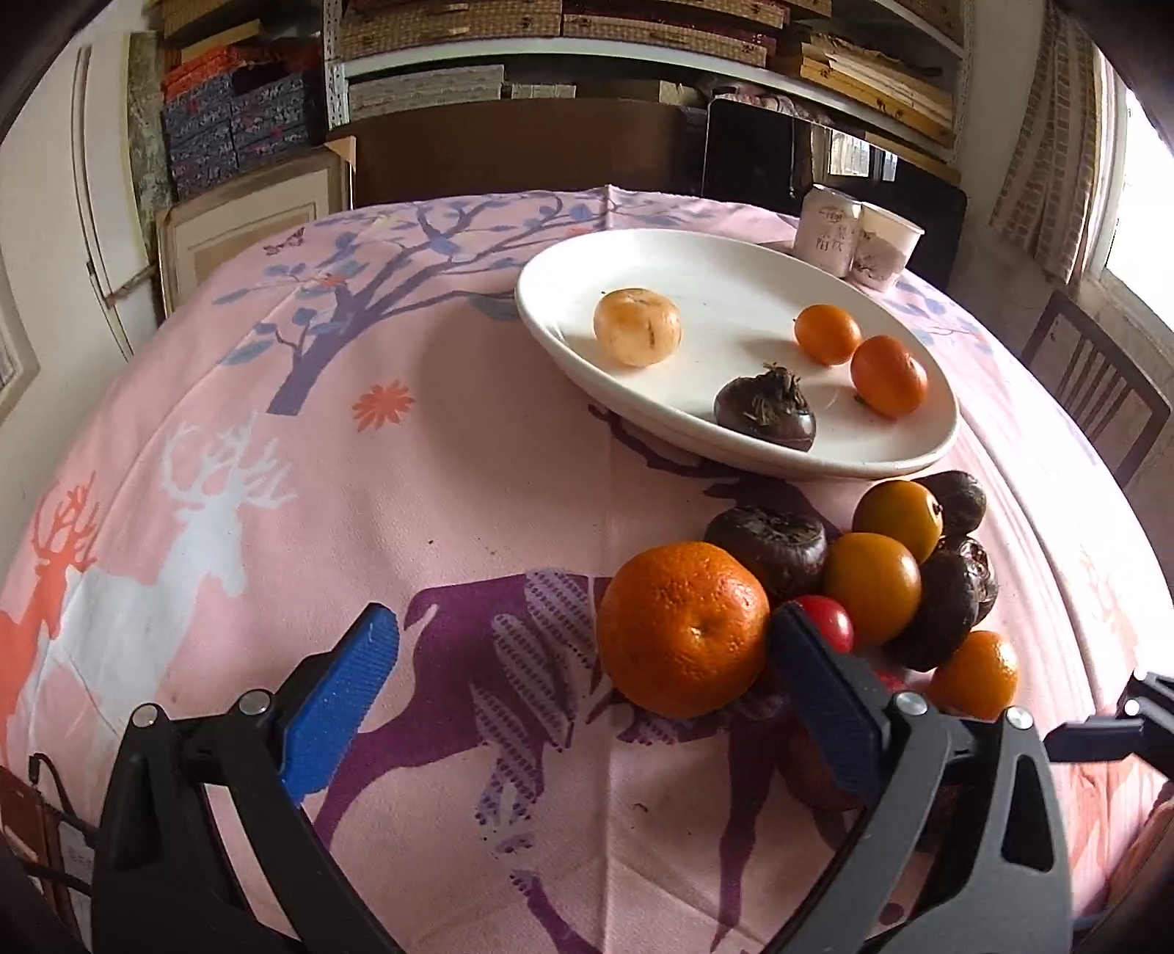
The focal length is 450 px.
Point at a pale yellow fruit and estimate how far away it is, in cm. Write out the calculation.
Pixel: (637, 323)
Edge pixels: (593, 328), (681, 328)
Size in pixels = 681 - 593 = 88 px
Physical size ≈ 4.0 cm
Distance = focal length * physical size / size in pixels = 450 * 4.0 / 88 = 20.5 cm
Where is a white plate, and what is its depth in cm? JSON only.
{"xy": [739, 296], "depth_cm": 29.1}
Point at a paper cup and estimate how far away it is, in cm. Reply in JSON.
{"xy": [886, 243], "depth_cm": 32.5}
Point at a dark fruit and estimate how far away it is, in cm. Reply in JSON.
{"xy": [780, 548], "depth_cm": 12.3}
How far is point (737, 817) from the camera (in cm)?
9.4
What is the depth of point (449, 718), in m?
0.112
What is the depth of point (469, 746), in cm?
10.7
